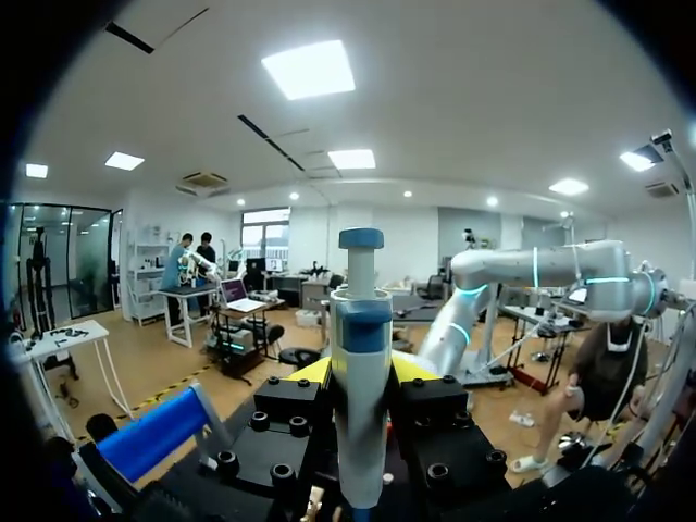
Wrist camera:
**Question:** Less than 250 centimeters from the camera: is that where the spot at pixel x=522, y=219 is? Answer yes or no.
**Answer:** No

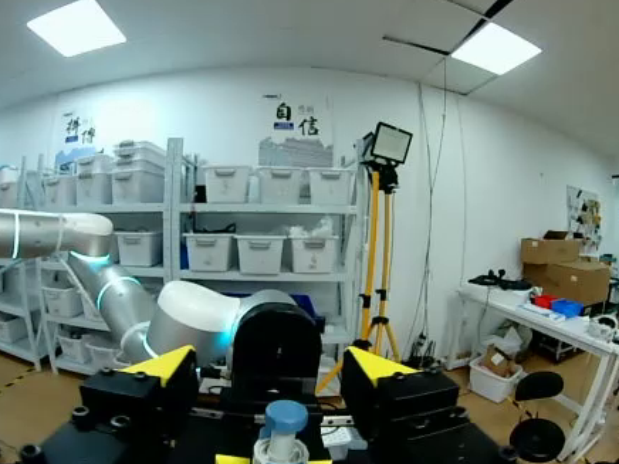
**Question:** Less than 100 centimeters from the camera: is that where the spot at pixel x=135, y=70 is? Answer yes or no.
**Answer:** No

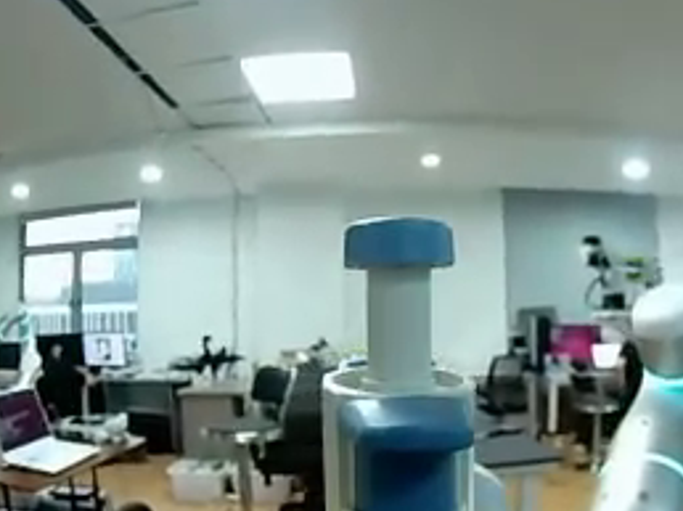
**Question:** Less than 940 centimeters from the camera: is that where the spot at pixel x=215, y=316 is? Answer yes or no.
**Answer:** Yes

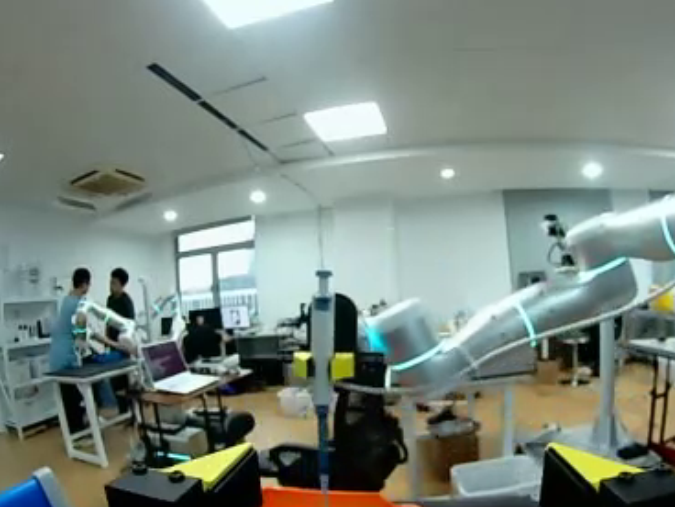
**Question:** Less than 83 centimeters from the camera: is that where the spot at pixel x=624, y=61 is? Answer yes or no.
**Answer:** No

